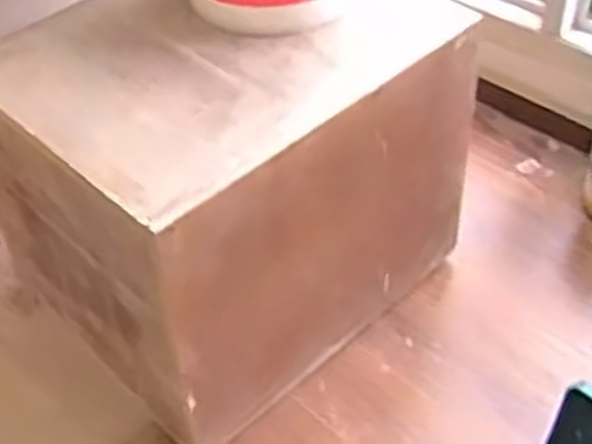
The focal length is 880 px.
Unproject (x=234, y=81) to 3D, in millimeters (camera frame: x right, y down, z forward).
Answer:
(-84, -190, 1184)

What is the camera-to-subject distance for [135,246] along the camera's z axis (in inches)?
41.04

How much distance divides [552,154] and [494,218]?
23.5 centimetres

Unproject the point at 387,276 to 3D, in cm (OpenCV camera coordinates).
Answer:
(15.1, 9.0, 148.0)

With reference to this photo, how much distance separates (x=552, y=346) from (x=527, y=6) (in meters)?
0.718

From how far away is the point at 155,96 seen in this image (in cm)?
113.7

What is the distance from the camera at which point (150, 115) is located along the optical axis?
1.118 meters

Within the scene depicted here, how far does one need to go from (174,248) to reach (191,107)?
0.651ft

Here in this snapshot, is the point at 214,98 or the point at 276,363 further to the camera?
the point at 276,363

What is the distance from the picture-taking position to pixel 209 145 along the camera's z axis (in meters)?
1.090

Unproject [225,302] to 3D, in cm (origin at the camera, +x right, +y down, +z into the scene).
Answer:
(-9.2, 10.4, 114.3)

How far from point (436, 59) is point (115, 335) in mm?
612

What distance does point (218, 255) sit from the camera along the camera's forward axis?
3.542 feet

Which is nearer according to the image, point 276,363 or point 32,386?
point 276,363

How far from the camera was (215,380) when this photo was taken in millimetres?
1231

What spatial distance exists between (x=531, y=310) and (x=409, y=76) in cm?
56.9

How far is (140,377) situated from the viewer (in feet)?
4.232

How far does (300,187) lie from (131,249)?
218 mm

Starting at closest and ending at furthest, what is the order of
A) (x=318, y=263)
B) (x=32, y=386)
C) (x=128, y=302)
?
(x=128, y=302) < (x=318, y=263) < (x=32, y=386)

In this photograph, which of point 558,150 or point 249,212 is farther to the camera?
point 558,150

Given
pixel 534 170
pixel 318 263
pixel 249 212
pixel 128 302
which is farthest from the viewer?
pixel 534 170

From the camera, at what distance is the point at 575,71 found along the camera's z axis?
1.779m

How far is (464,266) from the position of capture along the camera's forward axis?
1644 millimetres
